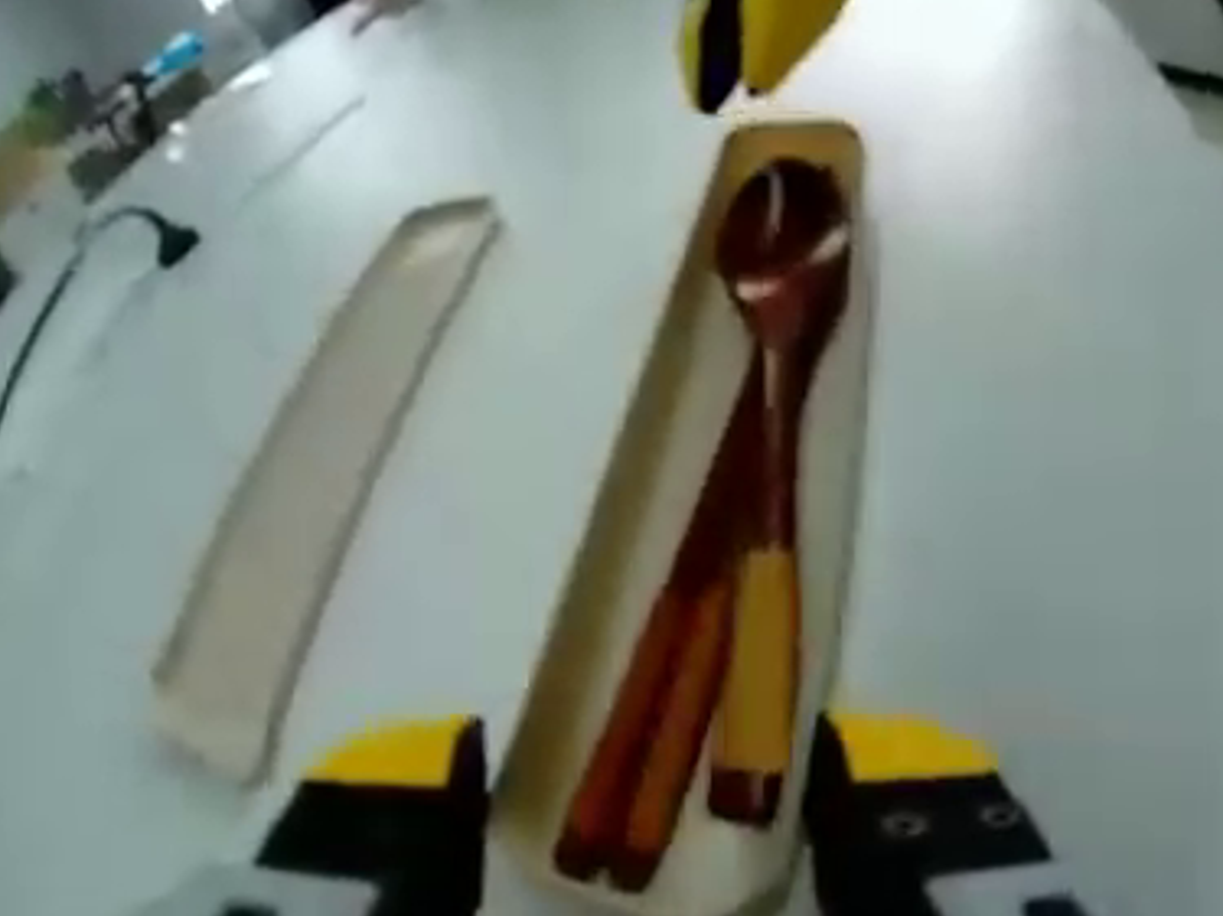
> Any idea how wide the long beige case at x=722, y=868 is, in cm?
About 6.1cm across.
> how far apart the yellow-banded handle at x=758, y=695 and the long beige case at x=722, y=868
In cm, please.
Around 3.5cm, point to point.
